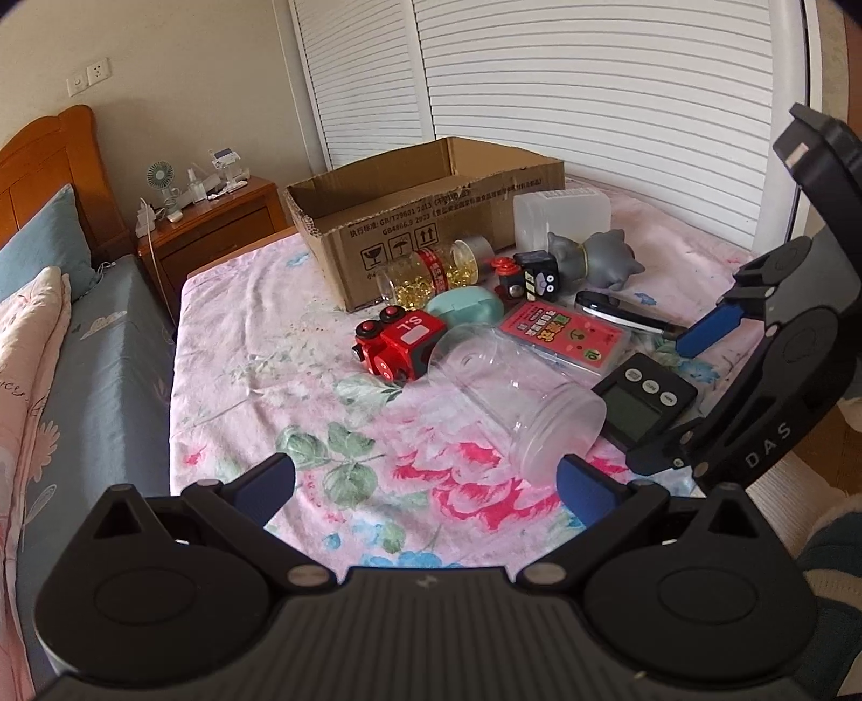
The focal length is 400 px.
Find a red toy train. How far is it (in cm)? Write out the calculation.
Location: (393, 346)
Edges: (359, 324), (429, 357)
Size in the image = sqrt((429 - 359)^2 + (357 - 324)^2) = 77 px
Actual size: about 5.3 cm
Distance = focal length * actual size / size in the image = 400 * 5.3 / 77 = 27.5 cm
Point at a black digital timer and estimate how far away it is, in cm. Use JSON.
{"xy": [645, 398], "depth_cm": 20.8}
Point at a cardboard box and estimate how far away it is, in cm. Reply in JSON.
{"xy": [390, 191], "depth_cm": 52.5}
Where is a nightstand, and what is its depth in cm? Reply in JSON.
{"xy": [210, 229], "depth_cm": 101.9}
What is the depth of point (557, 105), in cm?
57.2
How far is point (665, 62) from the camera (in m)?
0.37
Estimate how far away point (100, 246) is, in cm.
92.4
